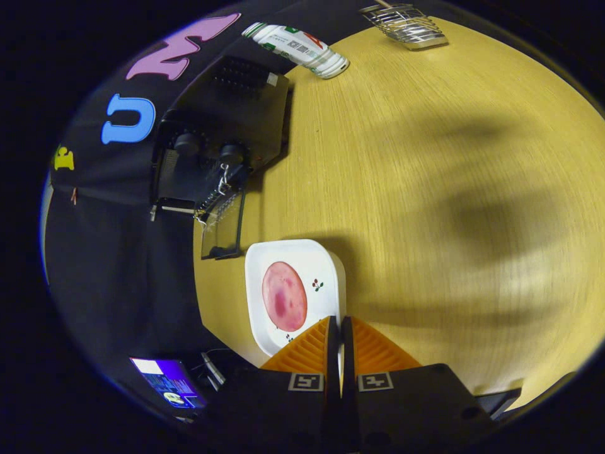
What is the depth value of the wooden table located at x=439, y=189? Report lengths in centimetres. 13.3 cm
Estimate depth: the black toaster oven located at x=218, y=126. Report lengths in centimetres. 22.0 cm
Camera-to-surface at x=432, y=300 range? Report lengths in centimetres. 12.8 cm
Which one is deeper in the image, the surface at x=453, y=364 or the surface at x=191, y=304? the surface at x=191, y=304
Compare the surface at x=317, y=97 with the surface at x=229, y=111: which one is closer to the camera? the surface at x=229, y=111
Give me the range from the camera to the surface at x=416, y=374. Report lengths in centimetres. 5.0 cm
